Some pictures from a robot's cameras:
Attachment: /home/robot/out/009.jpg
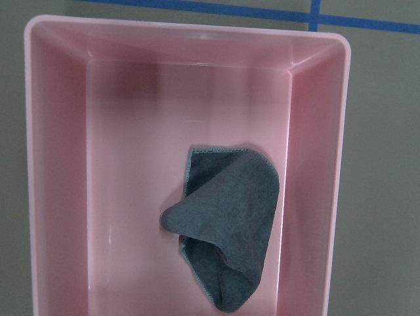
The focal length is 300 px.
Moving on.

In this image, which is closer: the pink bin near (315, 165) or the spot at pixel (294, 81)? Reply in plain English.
Going with the pink bin near (315, 165).

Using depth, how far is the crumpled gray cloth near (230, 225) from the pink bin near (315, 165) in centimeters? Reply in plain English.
They're about 10.0 centimetres apart.

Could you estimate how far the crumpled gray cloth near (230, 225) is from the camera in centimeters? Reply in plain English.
29.7 centimetres from the camera.

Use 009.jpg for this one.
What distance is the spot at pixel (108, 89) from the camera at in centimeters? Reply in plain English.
The spot at pixel (108, 89) sits about 32.2 centimetres away.

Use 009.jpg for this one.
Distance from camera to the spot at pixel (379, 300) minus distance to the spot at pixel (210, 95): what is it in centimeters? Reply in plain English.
5.1 centimetres more distance.

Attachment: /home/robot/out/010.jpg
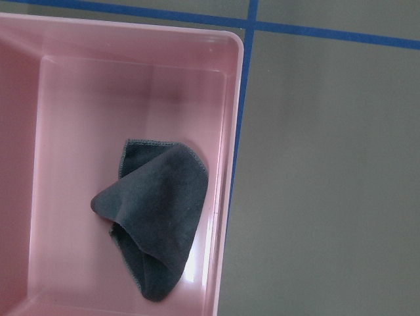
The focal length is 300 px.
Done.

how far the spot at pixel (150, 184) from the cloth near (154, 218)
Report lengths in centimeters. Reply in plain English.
I'd say 3.6 centimetres.

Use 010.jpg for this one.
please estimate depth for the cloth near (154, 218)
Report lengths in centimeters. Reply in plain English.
Approximately 32.2 centimetres.

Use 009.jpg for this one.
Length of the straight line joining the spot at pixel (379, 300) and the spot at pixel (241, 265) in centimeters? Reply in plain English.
They're about 21.2 centimetres apart.

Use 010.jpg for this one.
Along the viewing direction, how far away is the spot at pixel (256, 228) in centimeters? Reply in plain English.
Estimated at 37.0 centimetres.

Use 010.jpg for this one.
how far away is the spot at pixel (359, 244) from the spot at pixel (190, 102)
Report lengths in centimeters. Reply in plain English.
Approximately 26.6 centimetres.

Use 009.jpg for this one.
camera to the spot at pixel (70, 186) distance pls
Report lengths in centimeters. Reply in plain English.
Depth: 29.5 centimetres.

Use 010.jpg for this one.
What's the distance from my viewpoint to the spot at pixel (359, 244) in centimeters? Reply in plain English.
36.8 centimetres from the camera.

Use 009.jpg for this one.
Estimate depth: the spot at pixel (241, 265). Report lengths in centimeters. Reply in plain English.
I'd say 30.7 centimetres.

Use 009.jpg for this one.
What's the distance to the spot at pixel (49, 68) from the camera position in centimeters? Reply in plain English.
About 24.8 centimetres.

